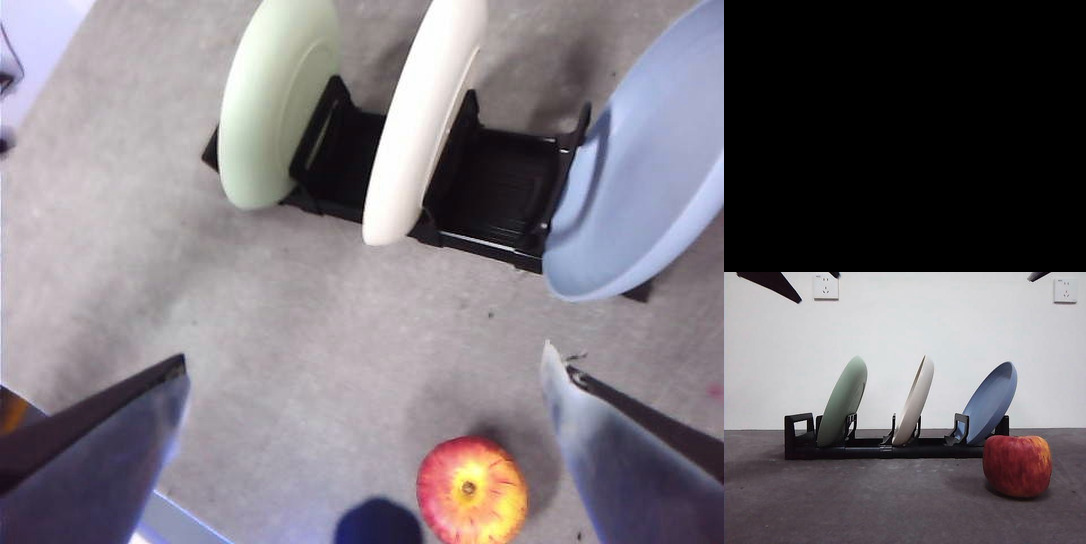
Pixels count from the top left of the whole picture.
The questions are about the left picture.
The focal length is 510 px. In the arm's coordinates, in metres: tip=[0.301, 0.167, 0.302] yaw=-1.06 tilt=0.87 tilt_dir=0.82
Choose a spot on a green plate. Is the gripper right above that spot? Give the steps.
Green plate: at (277, 102)
Where the gripper would land: (500, 463)
Gap right in the image ≈ -0.130 m
Gap up in the image ≈ 0.261 m
Image right, in the arm's axes = (cos(yaw), sin(yaw)) = (cos(-1.06), sin(-1.06)) = (0.489, -0.872)
Image up, in the arm's axes = (-sin(yaw), cos(yaw)) = (0.872, 0.489)
Move = gap right × image right + gap up × image up = -0.130 × (0.489, -0.872) + 0.261 × (0.872, 0.489) = (0.164, 0.241) m
Target = tip + move = (0.301, 0.167) + (0.164, 0.241) = (0.465, 0.408) m
Length of the move = √(0.164² + 0.241²) = 0.292 m
Lined up (within 0.02 m)? 0.292 ≥ 0.02, so no
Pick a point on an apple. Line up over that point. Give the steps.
Apple: at (472, 491)
Where the gripper would land: (500, 463)
Gap right in the image ≈ 0.033 m (as if seen from straight overhead; perspective puts the point's pixel left of the landing spot)
Gap up in the image ≈ -0.031 m
Image right, in the arm's axes = (cos(yaw), sin(yaw)) = (cos(-1.06), sin(-1.06)) = (0.489, -0.872)
Image up, in the arm's axes = (-sin(yaw), cos(yaw)) = (0.872, 0.489)
Move = gap right × image right + gap up × image up = 0.033 × (0.489, -0.872) + (-0.031) × (0.872, 0.489) = (-0.011, -0.044) m
Target = tip + move = (0.301, 0.167) + (-0.011, -0.044) = (0.290, 0.123) m
Length of the move = √((-0.011)² + (-0.044)²) = 0.045 m
Lined up already (within 0.02 m)? 0.045 ≥ 0.02, so no
